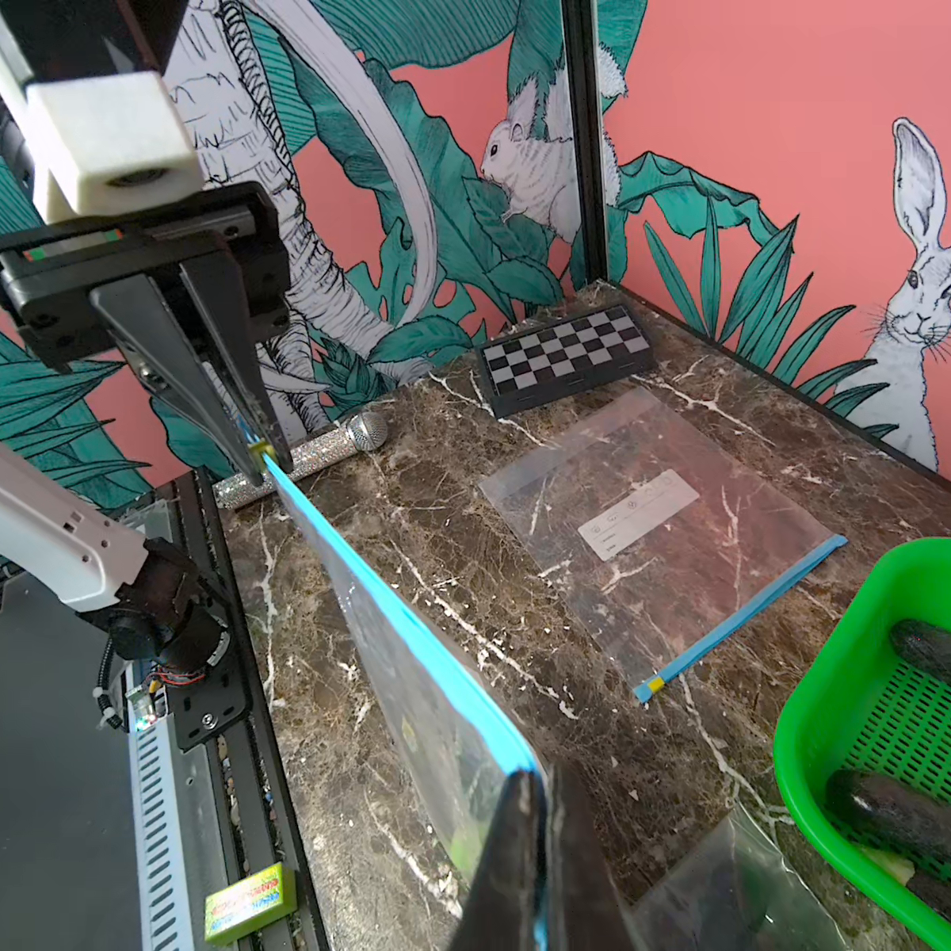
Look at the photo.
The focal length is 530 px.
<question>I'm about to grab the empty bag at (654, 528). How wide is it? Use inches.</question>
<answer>Maybe 10.2 inches.</answer>
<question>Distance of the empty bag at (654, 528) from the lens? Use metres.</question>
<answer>The camera is 0.599 metres from the empty bag at (654, 528).</answer>
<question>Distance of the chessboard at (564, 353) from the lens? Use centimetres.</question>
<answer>The depth is 76.3 centimetres.</answer>
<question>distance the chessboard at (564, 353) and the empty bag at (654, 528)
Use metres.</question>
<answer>~0.291 metres</answer>
